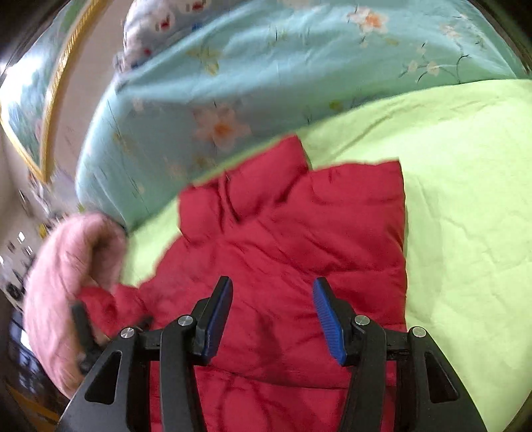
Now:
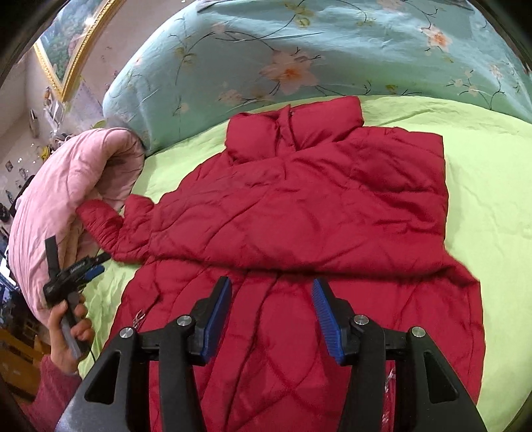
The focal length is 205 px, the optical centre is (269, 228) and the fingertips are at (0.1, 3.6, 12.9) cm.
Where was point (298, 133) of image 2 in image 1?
[236, 204]
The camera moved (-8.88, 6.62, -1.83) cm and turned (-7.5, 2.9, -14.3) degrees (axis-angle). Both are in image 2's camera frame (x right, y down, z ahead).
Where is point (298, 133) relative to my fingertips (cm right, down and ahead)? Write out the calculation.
Same point in image 1: (236, 204)
Lens distortion: small
Without the rotation = (236, 204) rotated by (7.5, -2.9, 14.3) degrees = (235, 167)
Parallax in x = 235 - 298 = -63 px
Pixels from centre = 235 - 269 = -34 px
Depth = (focal length · move right - pixels from centre · move ahead) / parallax = (205 · (-8.88) - (-34) · (-1.83)) / (-63) = (-1820.4 - 62.22) / (-63) = -1882.62 / (-63) = 29.9 cm
Right of the camera ≈ 4.6 cm
Down from the camera ≈ -15.1 cm
Offset = (right, down, depth) - fingertips = (4.6, -15.1, 29.9) - (0.1, 3.6, 12.9) = (4.5, -18.7, 17.0) cm
Would the fingertips close on that exact spot? no
